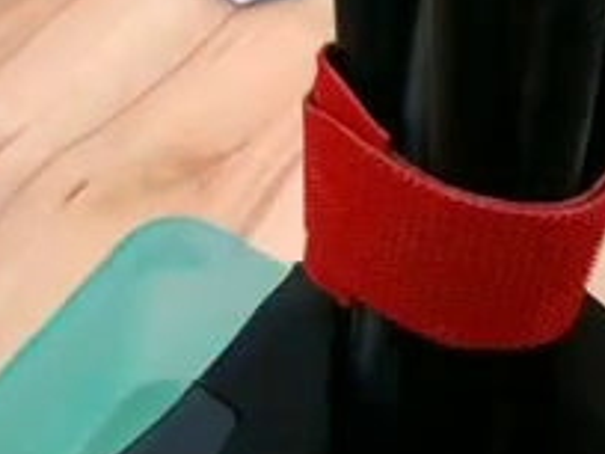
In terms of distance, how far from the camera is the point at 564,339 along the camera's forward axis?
84 millimetres

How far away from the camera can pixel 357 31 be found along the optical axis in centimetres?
7.6

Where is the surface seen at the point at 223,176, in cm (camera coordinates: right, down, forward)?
(-3.1, -2.1, 38.1)

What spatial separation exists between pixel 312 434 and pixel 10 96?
346mm

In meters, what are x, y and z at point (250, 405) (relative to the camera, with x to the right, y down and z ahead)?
(-0.004, 0.013, 0.073)

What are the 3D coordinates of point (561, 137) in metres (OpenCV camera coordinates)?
(0.019, -0.007, 0.070)

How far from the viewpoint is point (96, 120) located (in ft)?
1.272

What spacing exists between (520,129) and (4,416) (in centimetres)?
20.2

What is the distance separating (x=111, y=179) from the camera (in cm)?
36.9

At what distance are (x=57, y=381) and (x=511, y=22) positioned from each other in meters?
0.217

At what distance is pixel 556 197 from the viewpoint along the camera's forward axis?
0.239ft

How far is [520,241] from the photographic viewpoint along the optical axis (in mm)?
72

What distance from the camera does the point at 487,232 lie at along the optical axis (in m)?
0.071

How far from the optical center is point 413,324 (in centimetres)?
7.6

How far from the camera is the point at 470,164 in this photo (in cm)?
7.1
